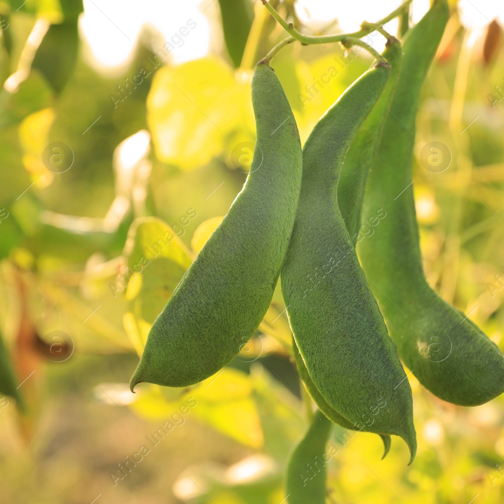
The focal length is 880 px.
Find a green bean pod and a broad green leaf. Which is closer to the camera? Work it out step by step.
Green bean pod: pixel (341, 283), depth ≈ 25.8 cm
Broad green leaf: pixel (156, 243), depth ≈ 34.8 cm
Depths: 25.8 < 34.8
Closer to the camera: green bean pod
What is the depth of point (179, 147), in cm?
45.1
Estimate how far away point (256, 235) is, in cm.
26.0
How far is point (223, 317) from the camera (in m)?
0.254
